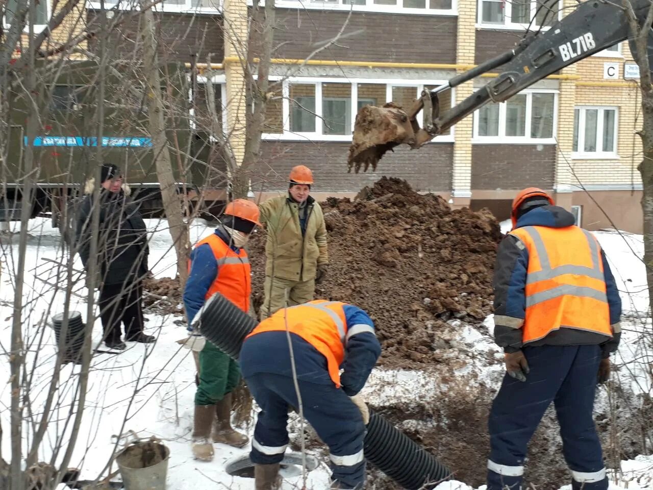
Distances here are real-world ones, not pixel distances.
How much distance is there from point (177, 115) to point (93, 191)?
2174 mm

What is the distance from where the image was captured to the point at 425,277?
683 cm

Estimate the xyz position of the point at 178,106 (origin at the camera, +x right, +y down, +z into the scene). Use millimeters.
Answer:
(-1148, -1077, 4516)

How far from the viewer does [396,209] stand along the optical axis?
25.6ft

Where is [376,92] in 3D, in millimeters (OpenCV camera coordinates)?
(1130, -3459, 13195)

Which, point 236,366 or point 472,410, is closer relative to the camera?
point 236,366

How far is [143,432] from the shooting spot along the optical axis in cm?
413

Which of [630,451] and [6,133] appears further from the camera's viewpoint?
[630,451]

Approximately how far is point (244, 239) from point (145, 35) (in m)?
1.44

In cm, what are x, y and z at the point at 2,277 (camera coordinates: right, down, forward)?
(-302, 30, 542)

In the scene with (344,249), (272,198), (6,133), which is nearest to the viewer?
(6,133)

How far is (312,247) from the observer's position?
5.71 metres

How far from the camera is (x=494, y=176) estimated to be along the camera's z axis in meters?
13.8

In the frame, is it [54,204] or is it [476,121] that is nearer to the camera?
[54,204]

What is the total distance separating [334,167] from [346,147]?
0.51 metres

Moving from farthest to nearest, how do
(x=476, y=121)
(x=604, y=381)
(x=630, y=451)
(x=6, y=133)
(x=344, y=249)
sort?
(x=476, y=121), (x=344, y=249), (x=630, y=451), (x=604, y=381), (x=6, y=133)

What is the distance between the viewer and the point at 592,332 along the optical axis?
10.7 ft

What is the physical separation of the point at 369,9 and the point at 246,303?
399 inches

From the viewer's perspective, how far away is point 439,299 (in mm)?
6406

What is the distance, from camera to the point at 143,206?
8047 mm

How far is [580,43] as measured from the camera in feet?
17.7

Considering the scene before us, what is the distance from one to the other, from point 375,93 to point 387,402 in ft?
31.1

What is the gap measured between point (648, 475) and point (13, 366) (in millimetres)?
3920
